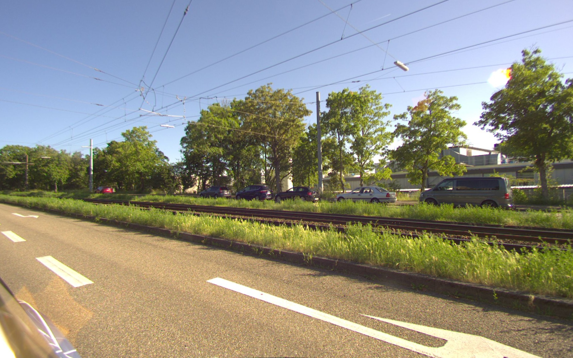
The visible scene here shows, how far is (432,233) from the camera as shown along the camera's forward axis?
8.26m

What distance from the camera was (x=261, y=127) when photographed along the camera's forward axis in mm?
39359

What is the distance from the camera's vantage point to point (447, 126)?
2618cm

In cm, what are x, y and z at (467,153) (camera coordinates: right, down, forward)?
(3155, -399, 5056)

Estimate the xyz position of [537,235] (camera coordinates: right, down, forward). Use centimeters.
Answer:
(721, 158, 839)

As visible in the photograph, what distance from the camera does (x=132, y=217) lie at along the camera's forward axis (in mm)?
10796

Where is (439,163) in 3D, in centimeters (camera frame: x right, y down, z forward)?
(1512, -131, 2868)

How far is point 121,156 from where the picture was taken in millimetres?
55915

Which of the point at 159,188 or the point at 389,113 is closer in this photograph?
the point at 389,113

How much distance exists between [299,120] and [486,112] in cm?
2074

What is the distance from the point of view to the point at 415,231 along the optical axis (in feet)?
28.3

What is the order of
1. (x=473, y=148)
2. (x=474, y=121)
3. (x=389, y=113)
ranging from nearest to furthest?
(x=474, y=121), (x=389, y=113), (x=473, y=148)

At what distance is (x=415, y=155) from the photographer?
2770 cm

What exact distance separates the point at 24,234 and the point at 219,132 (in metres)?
34.4

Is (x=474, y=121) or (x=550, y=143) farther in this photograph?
(x=474, y=121)

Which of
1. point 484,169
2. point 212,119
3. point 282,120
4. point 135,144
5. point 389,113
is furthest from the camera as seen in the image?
point 135,144

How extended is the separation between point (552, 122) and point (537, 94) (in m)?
2.83

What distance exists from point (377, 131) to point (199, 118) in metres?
25.4

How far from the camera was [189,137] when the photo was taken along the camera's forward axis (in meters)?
39.3

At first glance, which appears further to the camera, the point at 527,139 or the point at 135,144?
the point at 135,144

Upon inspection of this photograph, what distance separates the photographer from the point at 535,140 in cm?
1988

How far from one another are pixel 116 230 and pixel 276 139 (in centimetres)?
2651

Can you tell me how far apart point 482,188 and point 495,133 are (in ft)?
20.9
